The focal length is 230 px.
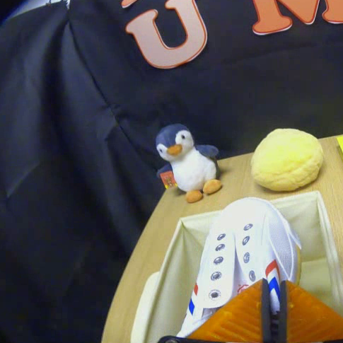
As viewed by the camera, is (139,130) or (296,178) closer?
(296,178)

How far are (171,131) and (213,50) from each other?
356mm

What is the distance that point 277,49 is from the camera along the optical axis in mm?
557

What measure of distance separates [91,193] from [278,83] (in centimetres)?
91.0

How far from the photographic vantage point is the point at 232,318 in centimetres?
8.8

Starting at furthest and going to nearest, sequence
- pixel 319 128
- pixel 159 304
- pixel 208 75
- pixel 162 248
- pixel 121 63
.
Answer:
pixel 121 63
pixel 208 75
pixel 319 128
pixel 162 248
pixel 159 304

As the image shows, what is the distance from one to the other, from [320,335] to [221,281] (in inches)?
3.18

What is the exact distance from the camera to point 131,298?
429mm

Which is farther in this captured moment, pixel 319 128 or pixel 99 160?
pixel 99 160

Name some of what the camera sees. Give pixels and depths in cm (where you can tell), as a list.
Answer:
- plush penguin [186, 162]: 60.1 cm
- white sneaker [244, 252]
- yellow bun-shaped cushion [286, 159]: 42.1 cm
- open cream fabric storage box [333, 255]: 14.2 cm

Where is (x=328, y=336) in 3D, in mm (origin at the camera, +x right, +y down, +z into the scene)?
(54, 80, 55)

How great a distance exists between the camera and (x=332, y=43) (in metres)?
0.458

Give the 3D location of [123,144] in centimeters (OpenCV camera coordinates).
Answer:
(-22.1, -13.6, 101.8)

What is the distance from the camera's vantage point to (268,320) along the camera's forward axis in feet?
0.266

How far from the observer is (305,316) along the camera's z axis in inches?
2.94

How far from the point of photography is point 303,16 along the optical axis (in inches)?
17.63

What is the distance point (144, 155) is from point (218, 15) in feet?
2.286

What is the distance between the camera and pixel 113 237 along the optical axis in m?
1.066
